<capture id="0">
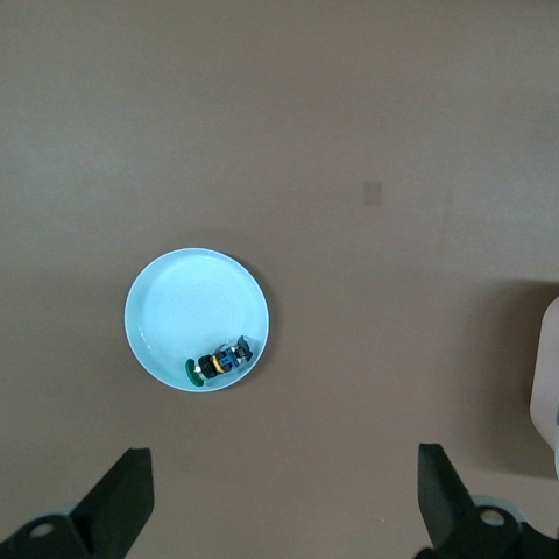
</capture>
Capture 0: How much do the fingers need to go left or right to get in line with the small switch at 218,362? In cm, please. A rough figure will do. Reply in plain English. Best guess: 11 cm to the left.
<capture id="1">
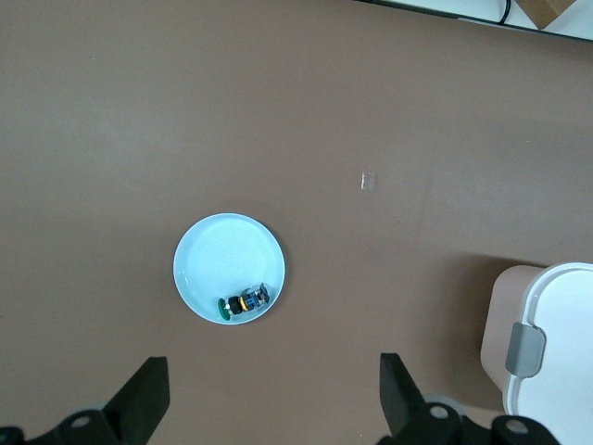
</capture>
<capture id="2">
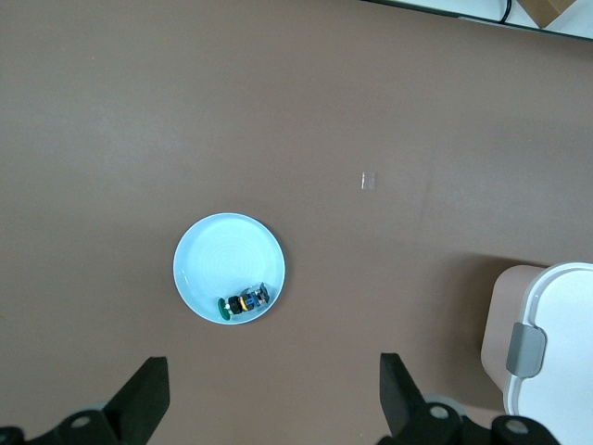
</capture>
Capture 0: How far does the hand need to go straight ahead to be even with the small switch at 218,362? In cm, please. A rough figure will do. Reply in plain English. 39 cm or so.
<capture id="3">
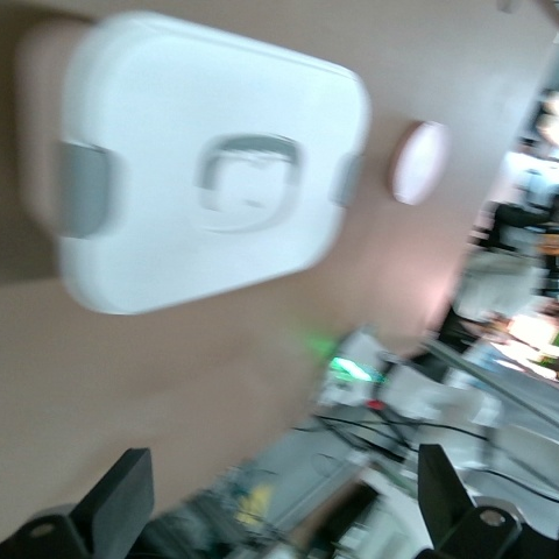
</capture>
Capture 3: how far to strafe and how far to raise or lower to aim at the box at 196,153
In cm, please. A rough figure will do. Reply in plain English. Go 9 cm to the left and 15 cm up.
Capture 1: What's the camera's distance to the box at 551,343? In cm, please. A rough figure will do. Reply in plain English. Close to 44 cm.
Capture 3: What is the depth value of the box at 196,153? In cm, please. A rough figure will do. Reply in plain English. Estimated at 37 cm.
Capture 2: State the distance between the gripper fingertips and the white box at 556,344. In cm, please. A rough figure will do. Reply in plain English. 43 cm.
